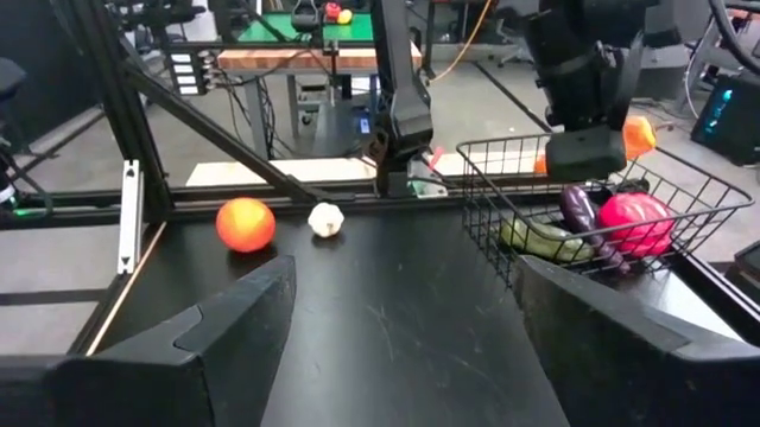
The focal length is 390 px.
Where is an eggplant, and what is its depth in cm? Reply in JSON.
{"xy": [582, 214], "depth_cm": 54.9}
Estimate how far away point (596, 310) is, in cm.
7.3
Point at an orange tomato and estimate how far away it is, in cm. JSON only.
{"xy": [246, 223], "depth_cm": 49.6}
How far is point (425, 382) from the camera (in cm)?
37.6
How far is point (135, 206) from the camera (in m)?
0.52
